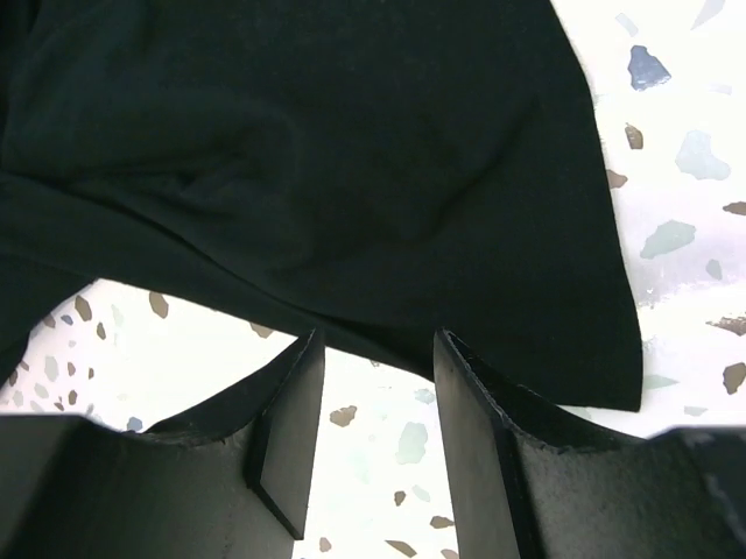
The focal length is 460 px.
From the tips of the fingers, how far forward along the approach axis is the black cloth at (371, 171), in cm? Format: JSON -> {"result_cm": 10.1}
